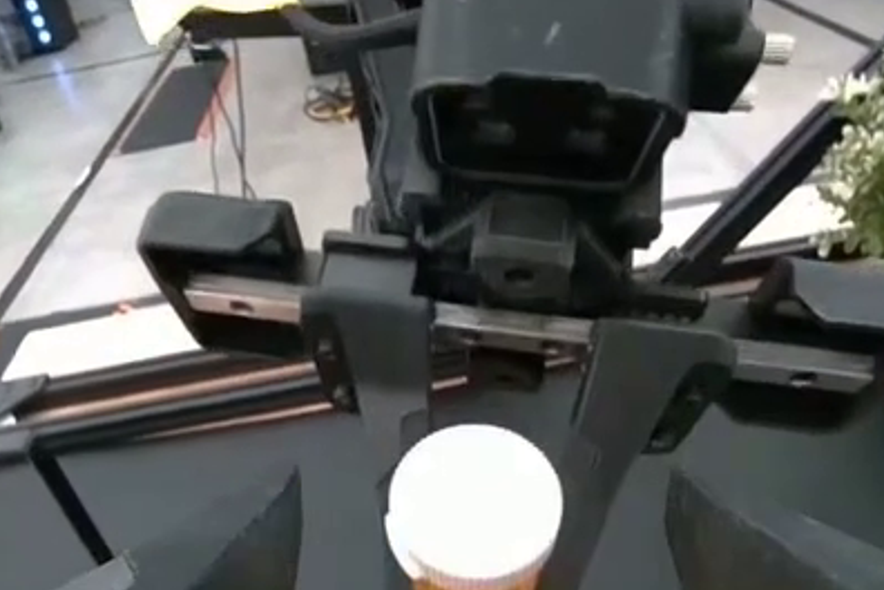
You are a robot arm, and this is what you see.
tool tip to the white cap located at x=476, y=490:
0.003 metres
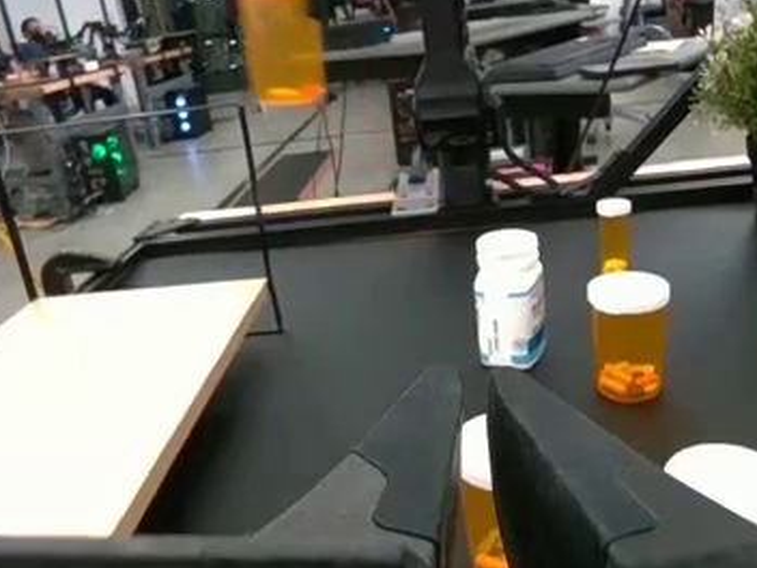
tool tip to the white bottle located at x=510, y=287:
0.334 metres
